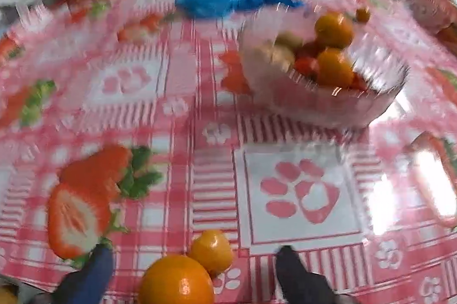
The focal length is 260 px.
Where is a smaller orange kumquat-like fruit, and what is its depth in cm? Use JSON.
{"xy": [211, 252], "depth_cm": 11.5}
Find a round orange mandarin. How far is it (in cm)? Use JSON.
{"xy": [176, 294], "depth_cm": 9.3}
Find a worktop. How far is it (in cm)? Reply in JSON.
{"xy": [296, 186], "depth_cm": 14.5}
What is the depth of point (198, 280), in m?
0.098
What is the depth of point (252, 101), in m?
0.186
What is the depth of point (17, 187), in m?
0.173
